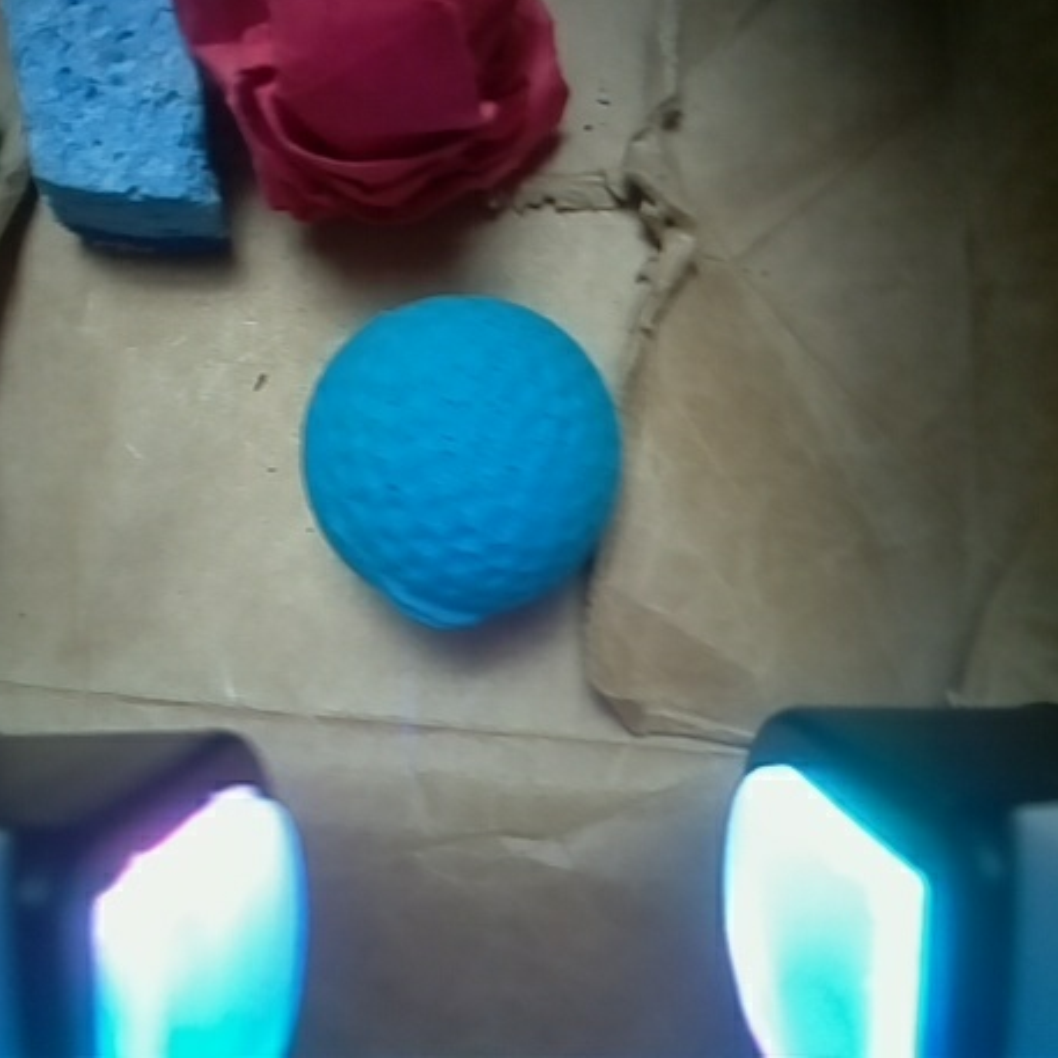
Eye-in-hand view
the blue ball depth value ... 0.083m
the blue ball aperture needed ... 0.038m
